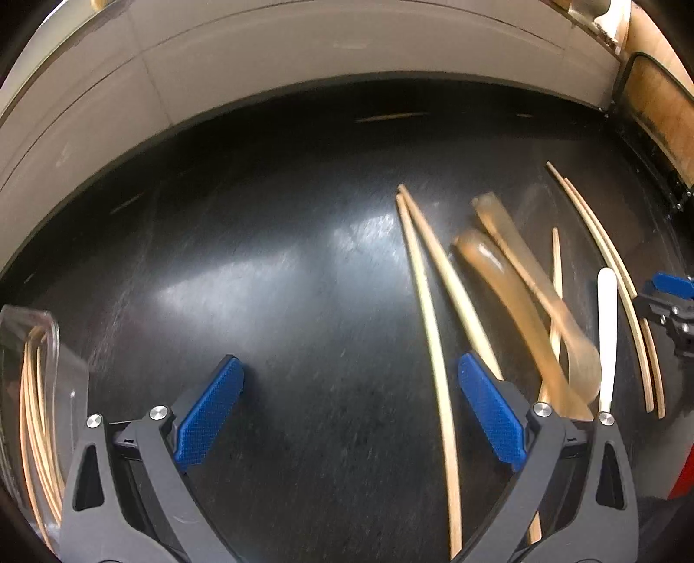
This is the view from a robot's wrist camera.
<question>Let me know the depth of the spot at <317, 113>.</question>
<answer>About 18.6 centimeters</answer>
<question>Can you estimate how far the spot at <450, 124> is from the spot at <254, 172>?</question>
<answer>About 17.7 centimeters</answer>
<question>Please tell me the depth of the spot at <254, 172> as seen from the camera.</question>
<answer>About 17.4 centimeters</answer>
